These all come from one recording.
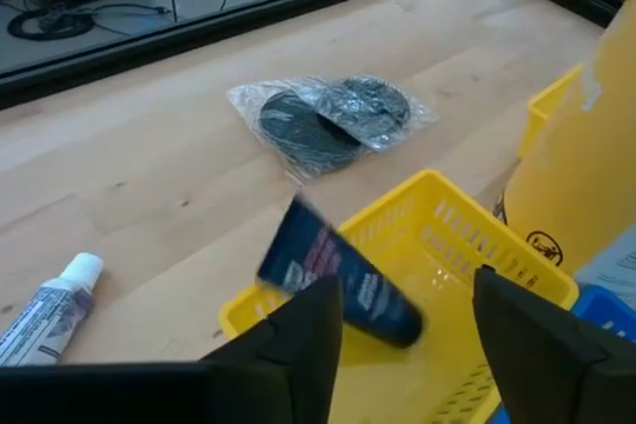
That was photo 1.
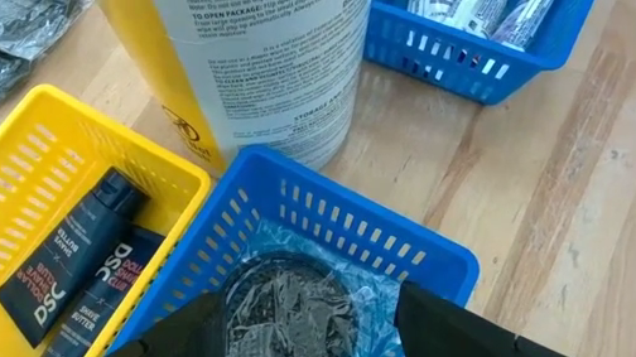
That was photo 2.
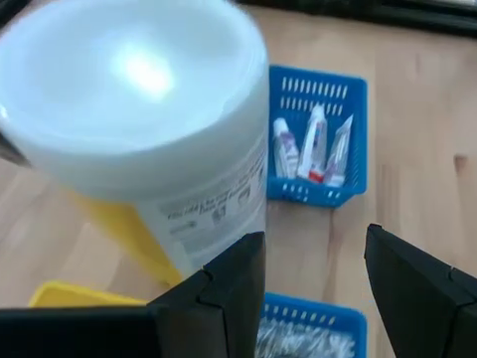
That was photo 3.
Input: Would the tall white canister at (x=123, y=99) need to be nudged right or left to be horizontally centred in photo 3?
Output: right
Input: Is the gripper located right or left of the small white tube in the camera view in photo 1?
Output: right
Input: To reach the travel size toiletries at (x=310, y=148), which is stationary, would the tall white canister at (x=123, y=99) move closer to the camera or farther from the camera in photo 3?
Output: farther
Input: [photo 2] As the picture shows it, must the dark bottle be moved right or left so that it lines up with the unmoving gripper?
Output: right
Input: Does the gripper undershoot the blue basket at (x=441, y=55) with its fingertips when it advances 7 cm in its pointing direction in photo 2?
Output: yes
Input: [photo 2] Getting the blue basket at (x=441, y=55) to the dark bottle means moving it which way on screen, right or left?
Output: left
